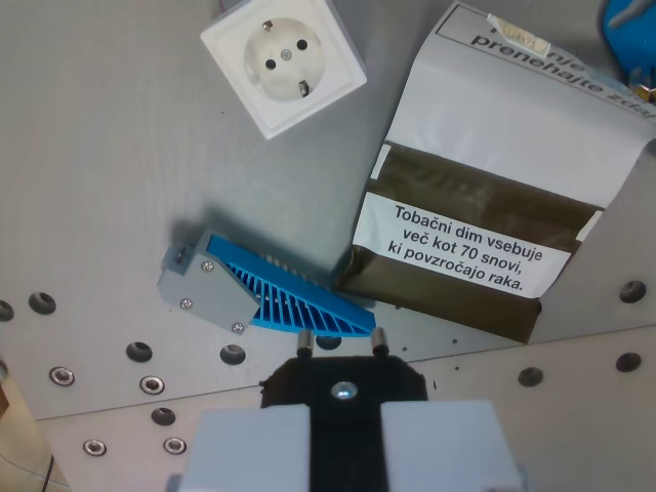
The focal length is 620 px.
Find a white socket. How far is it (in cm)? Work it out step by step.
Location: (285, 55)
Endpoints: (232, 85), (340, 20)
Size in the image = √((340 - 232)² + (85 - 20)²) = 126 px
Real size ≈ 6.1 cm
Distance from the camera = focal length × real size / size in the image = 620 × 6.1 / 126 = 30.0 cm
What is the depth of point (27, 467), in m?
1.805
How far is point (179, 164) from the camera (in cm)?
38.2
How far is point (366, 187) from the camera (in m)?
0.391
